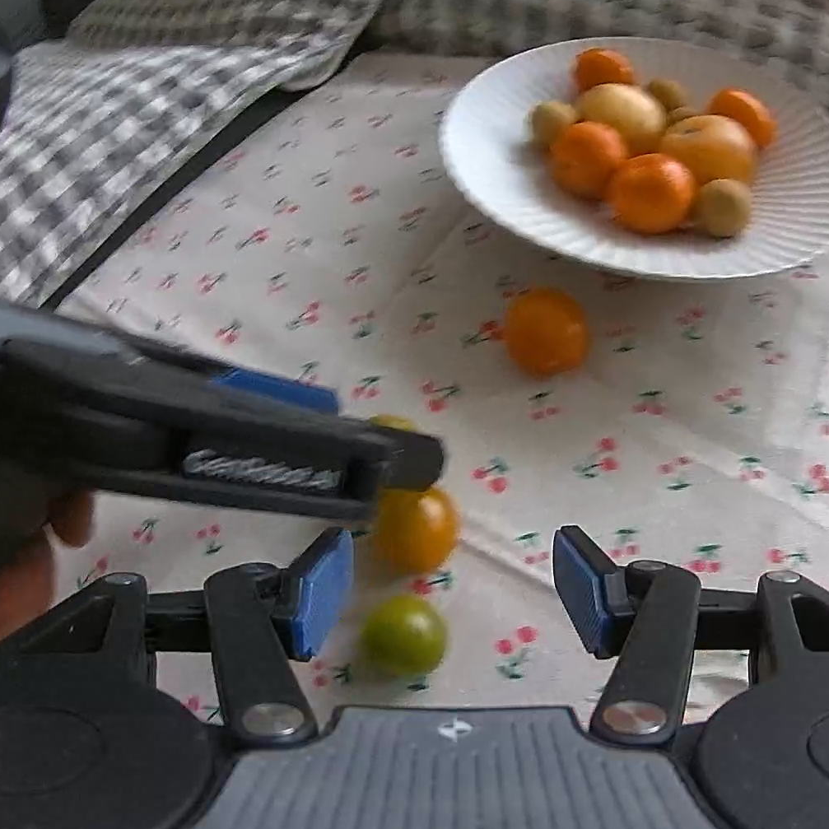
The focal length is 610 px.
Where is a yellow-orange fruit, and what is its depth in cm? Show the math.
Location: (416, 528)
Edge pixels: (372, 532), (459, 531)
Span in the image = √((459 − 372)² + (532 − 531)²) = 87 px
True span ≈ 3.0 cm
Distance = focal length × true span / span in the image = 610 × 3.0 / 87 = 21.0 cm
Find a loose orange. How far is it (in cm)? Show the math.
Location: (546, 330)
Edge pixels: (532, 288), (558, 374)
Span in the image = √((558 − 532)² + (374 − 288)²) = 90 px
True span ≈ 3.6 cm
Distance = focal length × true span / span in the image = 610 × 3.6 / 90 = 24.4 cm
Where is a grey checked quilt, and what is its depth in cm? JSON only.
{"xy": [227, 29], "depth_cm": 43.7}
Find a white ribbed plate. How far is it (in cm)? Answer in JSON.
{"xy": [811, 201], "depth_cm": 24.3}
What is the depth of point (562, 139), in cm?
27.2
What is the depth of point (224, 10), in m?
0.44
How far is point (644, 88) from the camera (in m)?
0.30
